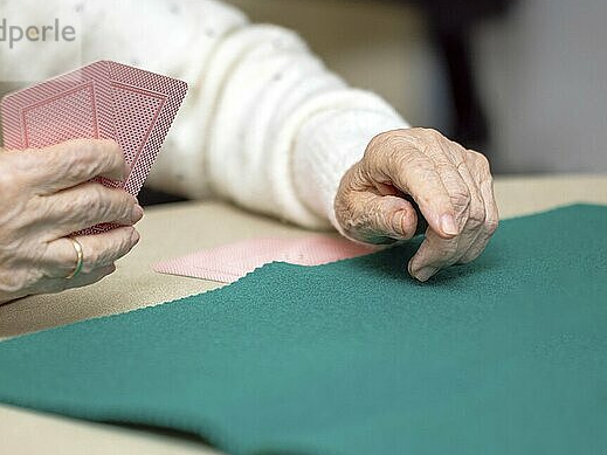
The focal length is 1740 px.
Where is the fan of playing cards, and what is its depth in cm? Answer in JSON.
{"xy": [96, 115], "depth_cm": 93.9}
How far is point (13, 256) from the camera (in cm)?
90.7
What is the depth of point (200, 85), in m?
1.376
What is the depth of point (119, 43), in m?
1.371
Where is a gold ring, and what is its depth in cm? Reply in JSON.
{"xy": [77, 257], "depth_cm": 92.6}
